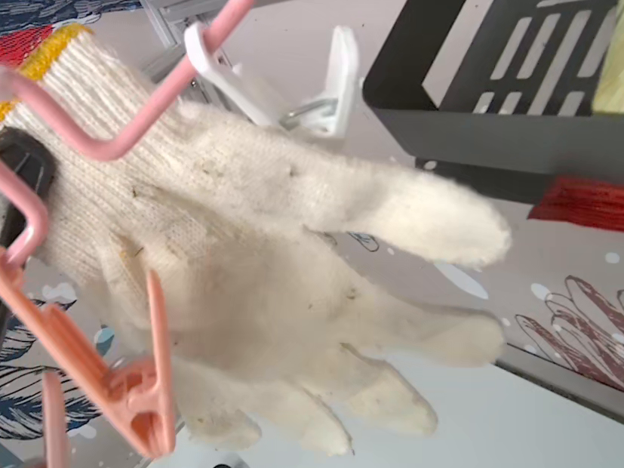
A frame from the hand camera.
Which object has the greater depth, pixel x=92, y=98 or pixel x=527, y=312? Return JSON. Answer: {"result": "pixel x=527, y=312"}
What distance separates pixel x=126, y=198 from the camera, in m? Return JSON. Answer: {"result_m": 0.157}
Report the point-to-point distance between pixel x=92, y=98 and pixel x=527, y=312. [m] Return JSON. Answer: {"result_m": 0.513}
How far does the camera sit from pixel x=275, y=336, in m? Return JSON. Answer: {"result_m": 0.195}
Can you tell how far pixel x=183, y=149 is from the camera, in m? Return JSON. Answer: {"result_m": 0.155}
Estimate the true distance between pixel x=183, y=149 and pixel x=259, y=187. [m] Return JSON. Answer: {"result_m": 0.027}
